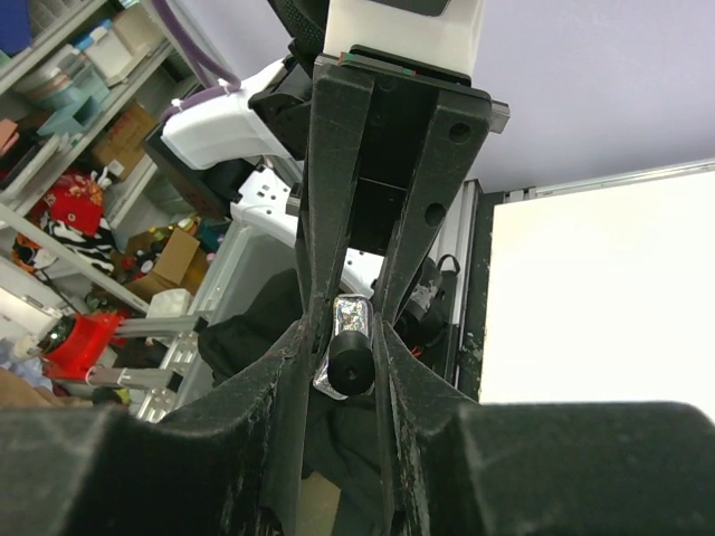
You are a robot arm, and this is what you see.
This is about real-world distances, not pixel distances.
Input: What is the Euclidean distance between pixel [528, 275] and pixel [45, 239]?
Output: Somewhere around 181.8 centimeters.
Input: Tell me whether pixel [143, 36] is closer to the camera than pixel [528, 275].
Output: No
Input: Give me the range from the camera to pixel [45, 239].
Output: Depth: 168.1 centimeters.
